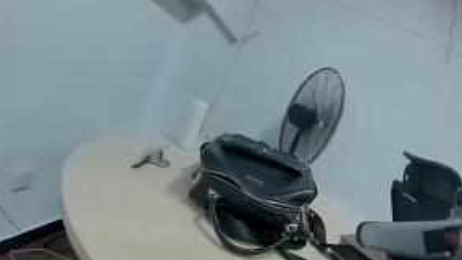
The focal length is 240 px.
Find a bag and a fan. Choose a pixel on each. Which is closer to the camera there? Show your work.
Bag: at (259, 191), depth ≈ 42.4 cm
Fan: at (315, 107), depth ≈ 168.0 cm
Compare the depths: 42.4 < 168.0
Closer to the camera: bag
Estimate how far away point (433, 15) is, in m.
1.590
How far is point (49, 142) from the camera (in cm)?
88.3
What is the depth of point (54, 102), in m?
0.829
